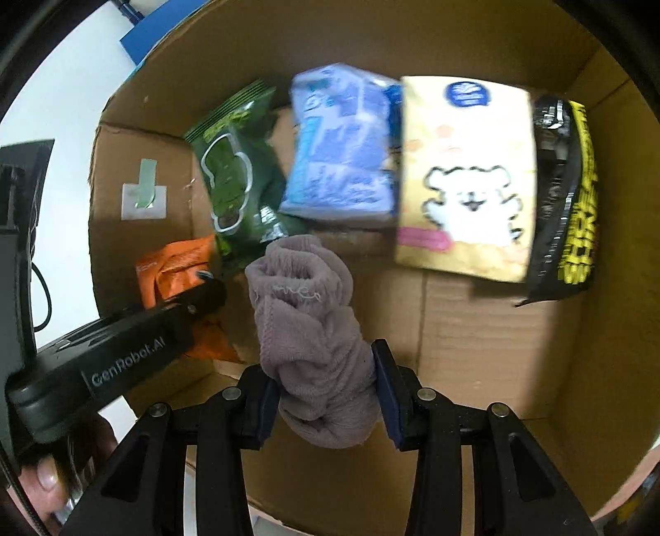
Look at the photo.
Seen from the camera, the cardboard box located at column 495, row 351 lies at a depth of 124 mm.
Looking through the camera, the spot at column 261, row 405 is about 71 mm away.
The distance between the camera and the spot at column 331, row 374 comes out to 89 mm.
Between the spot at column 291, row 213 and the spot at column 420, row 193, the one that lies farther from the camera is the spot at column 291, row 213.
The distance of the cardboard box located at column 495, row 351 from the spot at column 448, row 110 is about 132 mm.
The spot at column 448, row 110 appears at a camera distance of 80 mm.
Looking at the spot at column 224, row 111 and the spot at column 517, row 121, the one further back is the spot at column 224, row 111.
